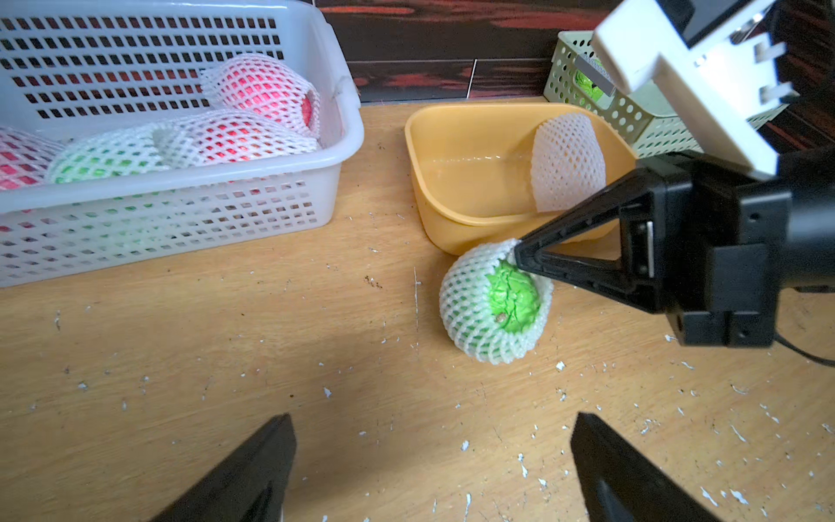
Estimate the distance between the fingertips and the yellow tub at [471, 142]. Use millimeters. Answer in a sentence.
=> The separation between the fingertips and the yellow tub at [471, 142] measures 320 millimeters.
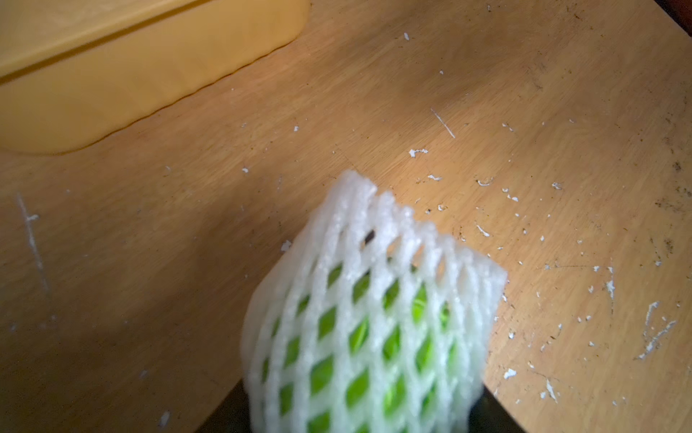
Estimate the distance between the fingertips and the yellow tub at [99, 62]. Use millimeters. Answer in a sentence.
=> The separation between the fingertips and the yellow tub at [99, 62] measures 164 millimeters.
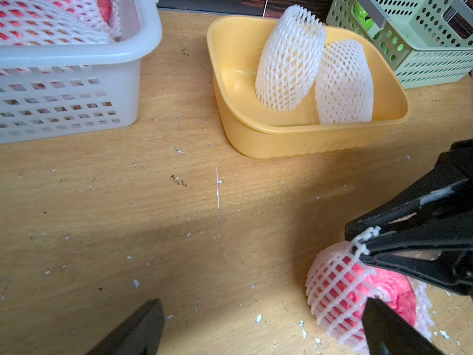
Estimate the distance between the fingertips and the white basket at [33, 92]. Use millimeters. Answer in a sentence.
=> The separation between the fingertips and the white basket at [33, 92] measures 196 millimeters.
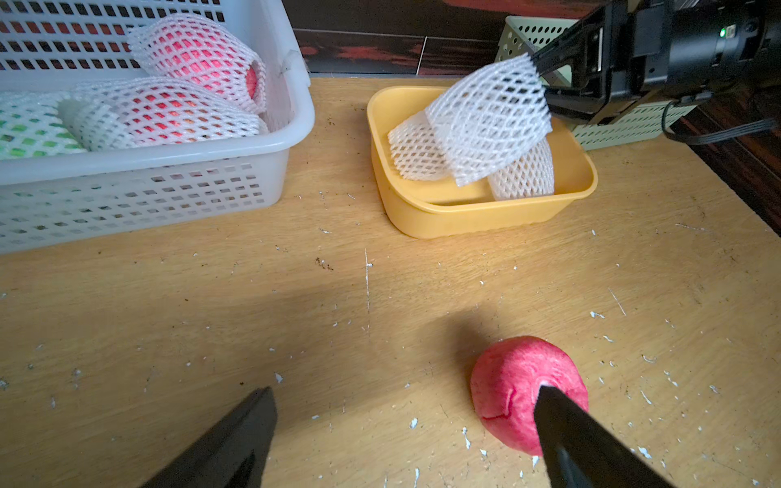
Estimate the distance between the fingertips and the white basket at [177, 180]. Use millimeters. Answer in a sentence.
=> The separation between the fingertips and the white basket at [177, 180] measures 199 millimeters.
